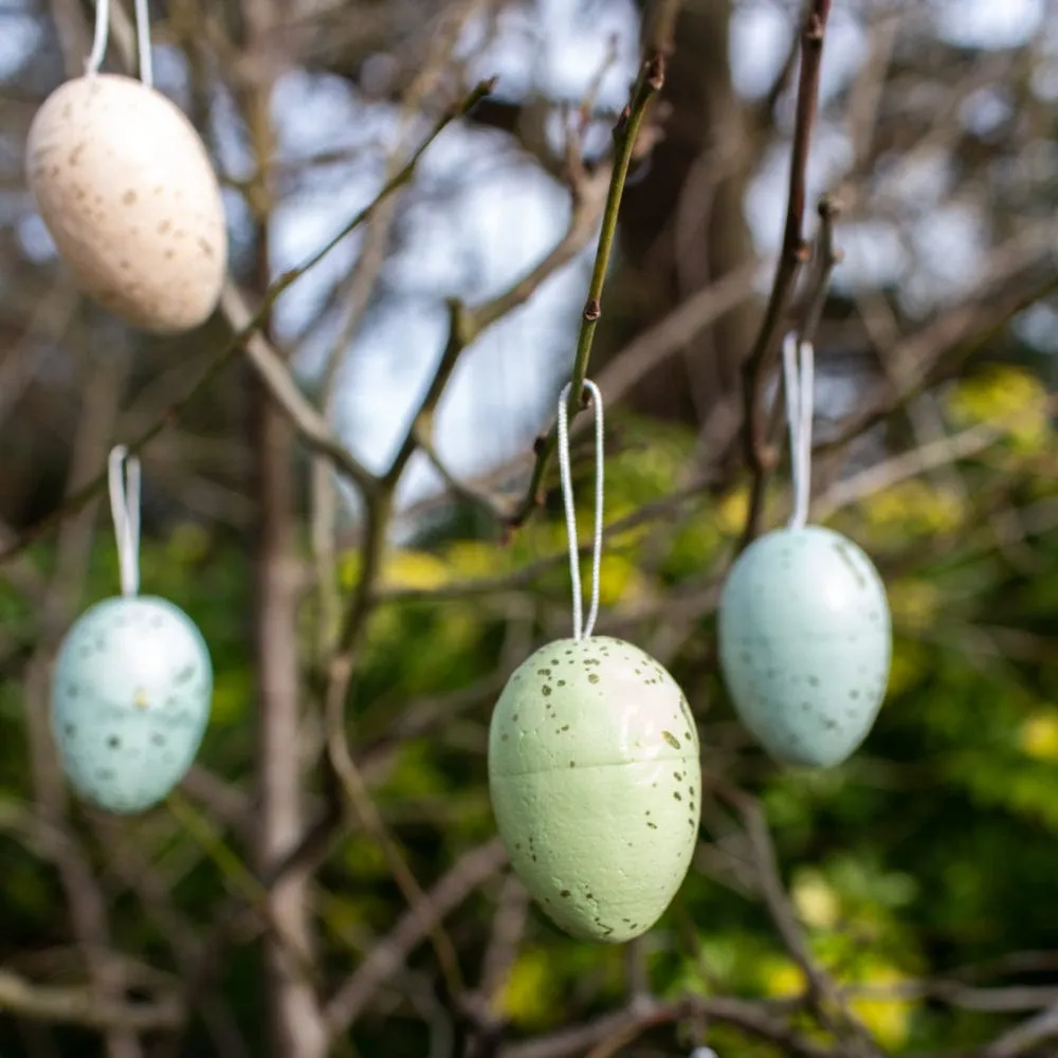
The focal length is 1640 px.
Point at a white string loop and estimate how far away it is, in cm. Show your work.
Pixel: (572, 514)
Endpoints: (585, 379), (585, 637)
Apparent span = 637 - 379 = 258 px
Actual span: about 5.2 cm
Distance from the camera = focal length * actual span / apparent span = 1640 * 5.2 / 258 = 33.1 cm
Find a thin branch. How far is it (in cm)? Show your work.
Pixel: (599, 268)
Endpoints: (520, 525), (656, 52)
Apparent span = sqrt((656 - 520)^2 + (525 - 52)^2) = 492 px
Actual span: about 9.4 cm
Distance from the camera = focal length * actual span / apparent span = 1640 * 9.4 / 492 = 31.3 cm
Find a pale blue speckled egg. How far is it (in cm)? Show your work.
Pixel: (805, 644)
Endpoints: (797, 530), (814, 765)
Apparent span = sqrt((814 - 797)^2 + (765 - 530)^2) = 236 px
Actual span: about 5.8 cm
Distance from the camera = focal length * actual span / apparent span = 1640 * 5.8 / 236 = 40.3 cm
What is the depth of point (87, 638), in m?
0.437
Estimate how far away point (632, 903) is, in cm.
33.6
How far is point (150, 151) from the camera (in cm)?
40.8
